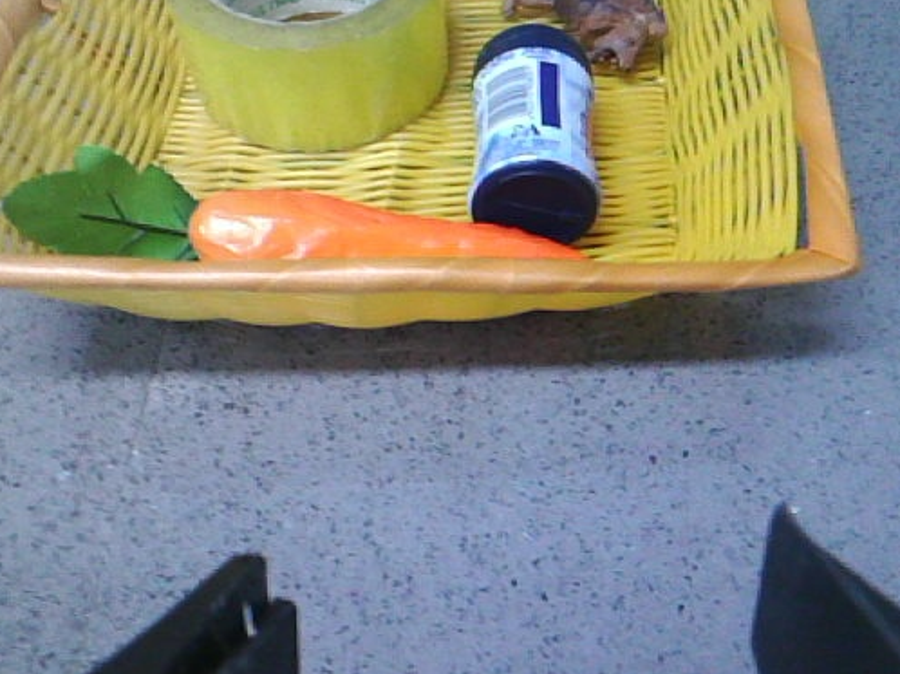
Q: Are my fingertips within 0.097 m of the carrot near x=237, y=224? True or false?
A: false
